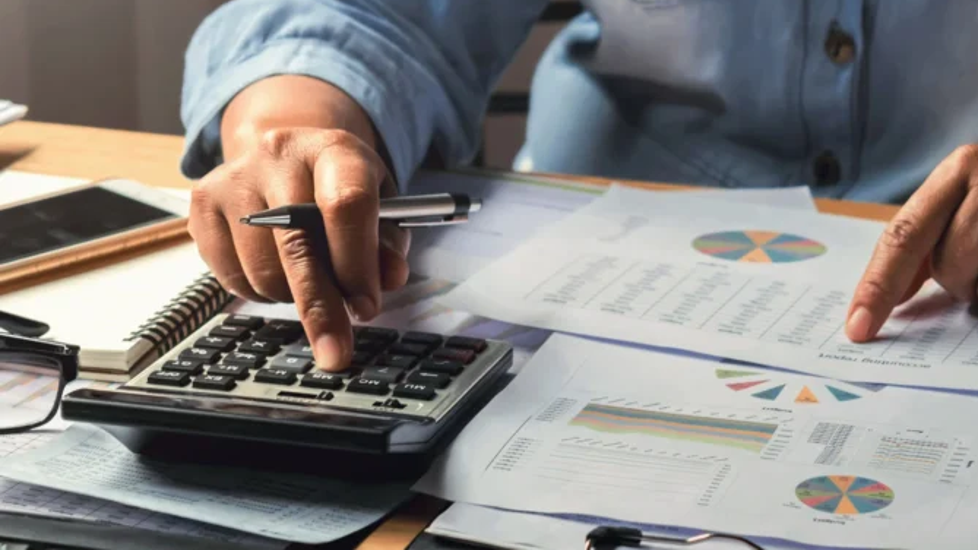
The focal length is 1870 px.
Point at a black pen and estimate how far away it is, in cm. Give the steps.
Position in the image: (388, 209)
Edge pixels: (241, 221), (481, 206)
Size in pixels = sqrt((481 - 241)^2 + (221 - 206)^2) = 240 px
Real size: about 12.1 cm
Depth = focal length * real size / size in pixels = 1870 * 12.1 / 240 = 94.3 cm
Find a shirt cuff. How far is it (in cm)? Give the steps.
Position in the image: (300, 65)
Edge pixels: (186, 103), (423, 103)
Size in pixels = 423 - 186 = 237 px
Real size: about 14.0 cm
Depth = focal length * real size / size in pixels = 1870 * 14.0 / 237 = 110.5 cm
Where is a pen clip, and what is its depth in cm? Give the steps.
Position in the image: (431, 221)
Edge pixels: (398, 224), (467, 218)
Size in pixels = sqrt((467 - 398)^2 + (224 - 218)^2) = 69 px
Real size: about 3.5 cm
Depth = focal length * real size / size in pixels = 1870 * 3.5 / 69 = 94.9 cm
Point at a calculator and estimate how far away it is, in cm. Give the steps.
Position in the image: (296, 398)
Edge pixels: (63, 407), (502, 381)
Size in pixels = sqrt((502 - 63)^2 + (407 - 381)^2) = 440 px
Real size: about 19.2 cm
Depth = focal length * real size / size in pixels = 1870 * 19.2 / 440 = 81.6 cm
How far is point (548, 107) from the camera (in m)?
1.381
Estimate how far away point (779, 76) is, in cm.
125.3
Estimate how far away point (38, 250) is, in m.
1.006
